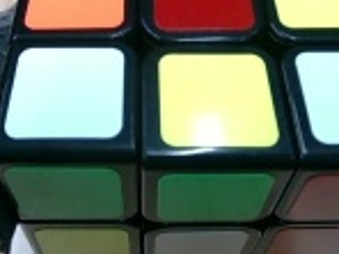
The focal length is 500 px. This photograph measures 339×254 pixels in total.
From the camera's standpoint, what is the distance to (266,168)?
0.07m

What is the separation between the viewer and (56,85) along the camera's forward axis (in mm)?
70

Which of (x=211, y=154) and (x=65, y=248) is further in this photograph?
(x=65, y=248)

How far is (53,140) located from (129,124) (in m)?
0.01

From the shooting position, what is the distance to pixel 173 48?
0.240ft

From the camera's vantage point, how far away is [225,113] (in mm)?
69

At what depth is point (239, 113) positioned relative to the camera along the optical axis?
0.07 m

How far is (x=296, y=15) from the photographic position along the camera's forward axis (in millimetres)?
77

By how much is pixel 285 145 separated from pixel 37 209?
0.128 feet

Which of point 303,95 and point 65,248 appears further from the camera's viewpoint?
point 65,248

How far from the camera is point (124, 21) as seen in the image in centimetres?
7.5

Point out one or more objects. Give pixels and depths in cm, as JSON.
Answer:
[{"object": "scrambled colour cube", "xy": [209, 37], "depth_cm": 7.4}]

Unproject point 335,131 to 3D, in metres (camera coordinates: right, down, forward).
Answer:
(0.023, 0.000, 0.069)

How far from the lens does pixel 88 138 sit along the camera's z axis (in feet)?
0.22

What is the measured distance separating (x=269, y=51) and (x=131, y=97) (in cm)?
2.3

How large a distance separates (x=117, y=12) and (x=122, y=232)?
3.7cm

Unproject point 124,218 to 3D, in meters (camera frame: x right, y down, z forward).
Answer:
(-0.007, 0.015, 0.082)
